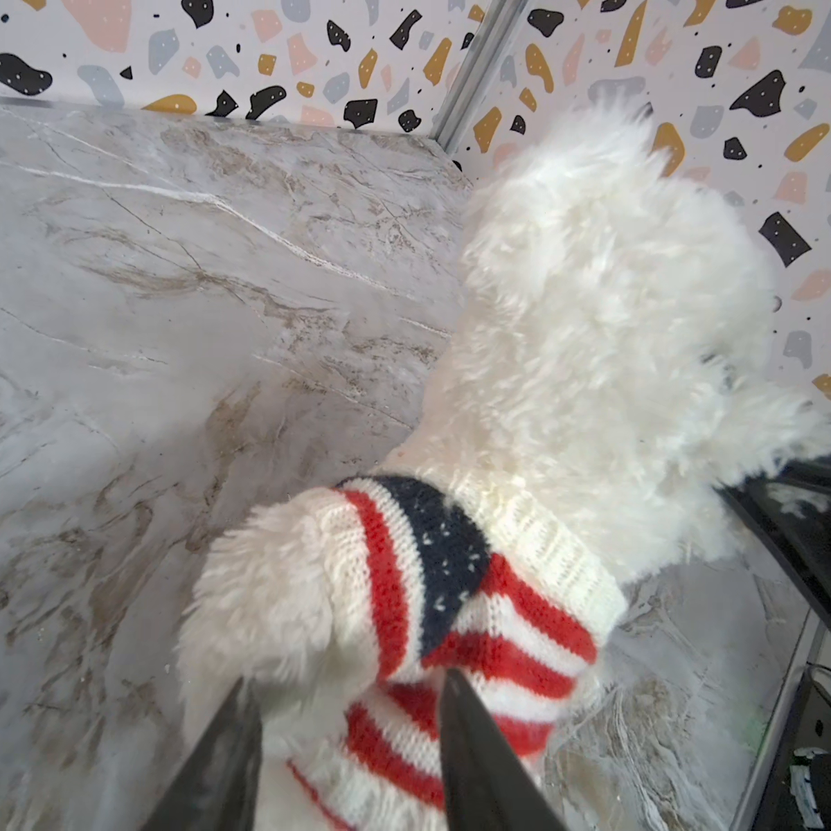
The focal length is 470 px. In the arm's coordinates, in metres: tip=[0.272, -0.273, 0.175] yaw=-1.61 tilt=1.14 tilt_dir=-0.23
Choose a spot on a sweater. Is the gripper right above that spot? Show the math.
Sweater: pixel (465, 584)
Where the gripper would land: (335, 712)
Error right in the picture ≈ 0.031 m
Error up in the picture ≈ 0.026 m
Picture right, in the arm's axes = (cos(yaw), sin(yaw)) = (cos(-1.61), sin(-1.61)) = (-0.039, -0.999)
Picture up, in the arm's axes = (-sin(yaw), cos(yaw)) = (0.999, -0.039)
Move = error right * picture right + error up * picture up = 0.031 * (-0.039, -0.999) + 0.026 * (0.999, -0.039) = (0.025, -0.032) m
Goal = tip + move = (0.272, -0.273) + (0.025, -0.032) = (0.297, -0.305) m
Length of the move = sqrt(0.025^2 + (-0.032)^2) = 0.041 m
Lined up (within 0.02 m)? 0.041 >= 0.02, so no
